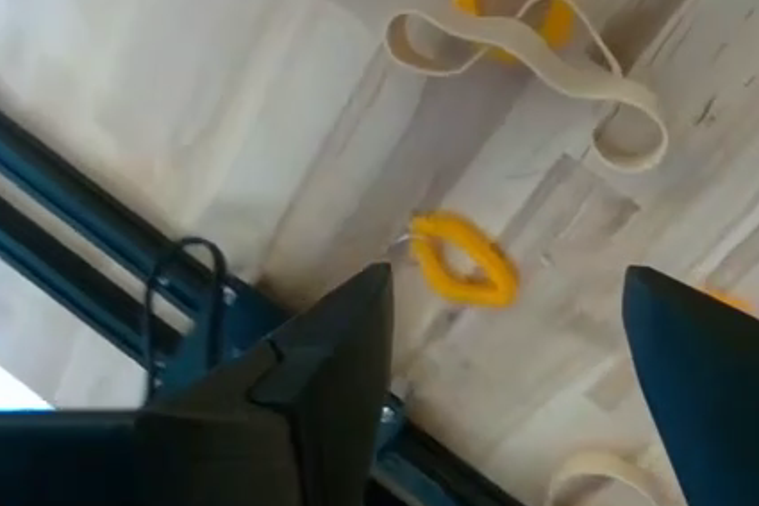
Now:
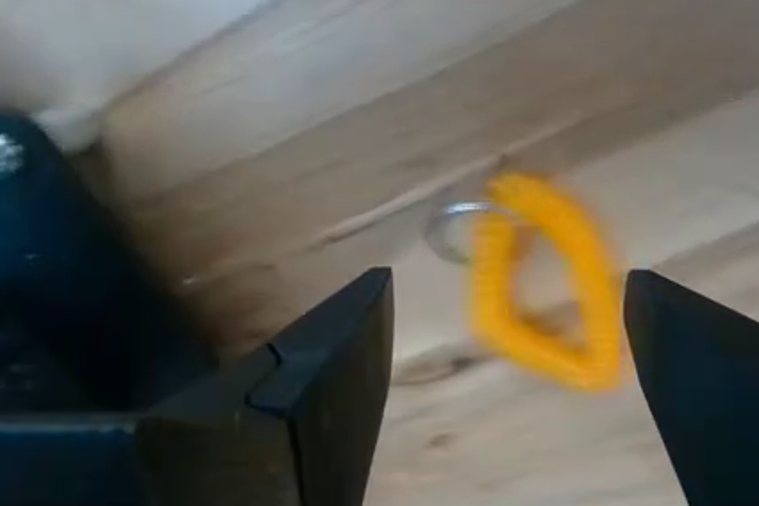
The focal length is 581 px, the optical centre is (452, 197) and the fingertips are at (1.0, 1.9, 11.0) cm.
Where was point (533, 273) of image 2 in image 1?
[454, 258]
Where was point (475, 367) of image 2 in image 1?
[460, 315]
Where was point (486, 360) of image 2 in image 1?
[461, 309]
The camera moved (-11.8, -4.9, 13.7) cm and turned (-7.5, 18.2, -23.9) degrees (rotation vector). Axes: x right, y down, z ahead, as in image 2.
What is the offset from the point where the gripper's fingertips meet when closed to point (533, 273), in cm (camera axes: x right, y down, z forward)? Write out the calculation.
Match in image 1: (454, 258)
Lens distortion: small
Corrected for the turn = (454, 258) rotated by (7.5, -18.2, 23.9) degrees = (258, 140)
Shift in x = 258 - 533 = -275 px
Pixels from centre = 258 - 452 = -194 px
Depth = (focal length * move right - pixels from centre * move ahead) / shift = (581 * (-11.8) - (-194) * 13.7) / (-275) = (-6855.8 - (-2657.8)) / (-275) = -4198 / (-275) = 15.3 cm
Right of the camera = (x - centre x) * depth / focal length = (533 - 452) * 15.3 / 581 = 2.1 cm
Down from the camera = (y - centre y) * depth / focal length = (273 - 197) * 15.3 / 581 = 2.0 cm
From the fingertips = (right, down, depth) - fingertips = (2.1, 2.0, 15.3) - (1.0, 1.9, 11.0) = (1.1, 0.1, 4.3) cm
Between the fingers? no
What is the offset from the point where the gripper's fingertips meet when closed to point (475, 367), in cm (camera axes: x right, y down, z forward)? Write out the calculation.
Match in image 1: (460, 315)
Lens distortion: small
Corrected for the turn = (460, 315) rotated by (7.5, -18.2, 23.9) degrees = (241, 197)
Shift in x = 241 - 475 = -234 px
Pixels from centre = 241 - 452 = -211 px
Depth = (focal length * move right - pixels from centre * move ahead) / shift = (581 * (-11.8) - (-211) * 13.7) / (-234) = (-6855.8 - (-2890.7)) / (-234) = -3965.1 / (-234) = 16.9 cm
Right of the camera = (x - centre x) * depth / focal length = (475 - 452) * 16.9 / 581 = 0.7 cm
Down from the camera = (y - centre y) * depth / focal length = (367 - 197) * 16.9 / 581 = 4.9 cm
From the fingertips = (right, down, depth) - fingertips = (0.7, 4.9, 16.9) - (1.0, 1.9, 11.0) = (-0.3, 3.0, 5.9) cm
Between the fingers? no
